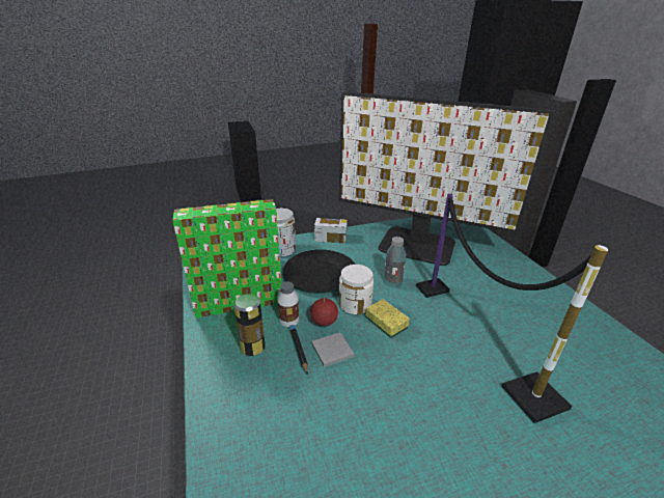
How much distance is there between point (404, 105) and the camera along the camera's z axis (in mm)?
1032

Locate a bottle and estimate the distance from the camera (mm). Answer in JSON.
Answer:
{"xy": [394, 264], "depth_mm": 1004}

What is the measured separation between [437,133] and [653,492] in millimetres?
844

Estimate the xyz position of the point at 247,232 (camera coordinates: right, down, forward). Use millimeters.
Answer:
(-187, -36, 853)

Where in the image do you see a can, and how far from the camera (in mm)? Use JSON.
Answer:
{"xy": [249, 324], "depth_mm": 779}

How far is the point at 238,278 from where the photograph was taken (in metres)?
0.91

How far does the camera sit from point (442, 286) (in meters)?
1.02

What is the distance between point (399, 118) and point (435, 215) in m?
0.30

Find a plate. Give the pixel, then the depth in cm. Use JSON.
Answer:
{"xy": [316, 270], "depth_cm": 110.2}

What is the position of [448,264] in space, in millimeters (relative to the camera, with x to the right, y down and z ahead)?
(345, 44, 1140)

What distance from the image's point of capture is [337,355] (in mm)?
824

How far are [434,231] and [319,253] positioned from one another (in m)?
0.42

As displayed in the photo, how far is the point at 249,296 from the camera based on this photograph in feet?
2.60

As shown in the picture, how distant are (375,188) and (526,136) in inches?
16.85

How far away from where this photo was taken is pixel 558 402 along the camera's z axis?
0.72 metres

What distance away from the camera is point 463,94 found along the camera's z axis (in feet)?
7.68

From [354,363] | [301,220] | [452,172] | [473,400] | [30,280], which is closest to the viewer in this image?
[473,400]

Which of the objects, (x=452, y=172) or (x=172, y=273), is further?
(x=172, y=273)

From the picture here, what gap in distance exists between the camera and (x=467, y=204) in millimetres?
1097

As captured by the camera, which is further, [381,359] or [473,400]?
[381,359]
